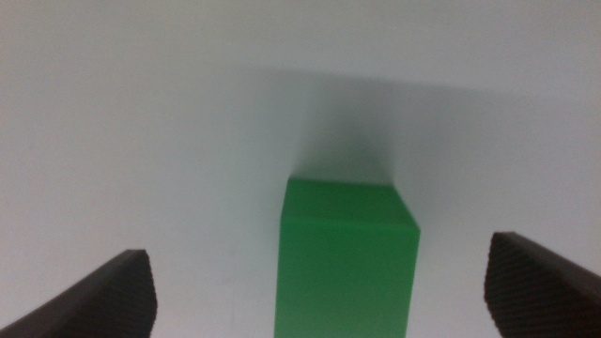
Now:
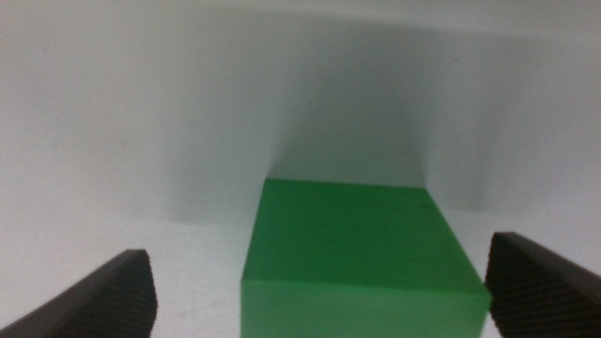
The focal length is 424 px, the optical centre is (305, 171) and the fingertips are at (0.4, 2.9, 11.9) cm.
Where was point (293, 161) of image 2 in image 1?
[307, 168]
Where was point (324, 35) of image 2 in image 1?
[325, 87]
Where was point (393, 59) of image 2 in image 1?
[370, 102]
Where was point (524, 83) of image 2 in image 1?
[452, 117]
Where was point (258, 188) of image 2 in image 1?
[284, 184]
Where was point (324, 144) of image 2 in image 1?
[327, 156]
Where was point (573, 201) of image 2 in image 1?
[492, 197]
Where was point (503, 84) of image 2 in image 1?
[439, 117]
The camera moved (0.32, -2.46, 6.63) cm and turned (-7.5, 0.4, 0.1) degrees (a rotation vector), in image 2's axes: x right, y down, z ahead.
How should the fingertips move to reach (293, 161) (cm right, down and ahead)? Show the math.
In image 1: (307, 168)
Lens distortion: small
Corrected for the turn = (307, 168) rotated by (7.5, -0.4, -0.1) degrees = (304, 112)
Parallax in y = 112 - 161 = -49 px
Pixels from centre = 112 - 171 = -59 px
Depth = (focal length * move down - pixels from centre * move ahead) / parallax = (424 * (-2.46) - (-59) * 6.63) / (-49) = (-1043.04 - (-391.17)) / (-49) = -651.87 / (-49) = 13.3 cm
Right of the camera = (x - centre x) * depth / focal length = (293 - 305) * 13.3 / 424 = -0.4 cm
Down from the camera = (y - centre y) * depth / focal length = (161 - 171) * 13.3 / 424 = -0.3 cm
Offset = (right, down, depth) - fingertips = (-0.4, -0.3, 13.3) - (0.4, 2.9, 11.9) = (-0.8, -3.2, 1.4) cm
Between the fingers? no
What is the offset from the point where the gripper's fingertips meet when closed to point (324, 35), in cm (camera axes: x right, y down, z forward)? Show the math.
In image 1: (325, 87)
Lens distortion: small
Corrected for the turn = (325, 87) rotated by (7.5, -0.4, -0.1) degrees = (322, 27)
Parallax in y = 27 - 35 = -8 px, too small to triangulate
Depth ≈ 11.6 cm
Right of the camera = (x - centre x) * depth / focal length = (324 - 305) * 11.6 / 424 = 0.5 cm
Down from the camera = (y - centre y) * depth / focal length = (35 - 171) * 11.6 / 424 = -3.7 cm
Offset = (right, down, depth) - fingertips = (0.5, -3.7, 11.6) - (0.4, 2.9, 11.9) = (0.1, -6.6, -0.3) cm
Between the fingers? no
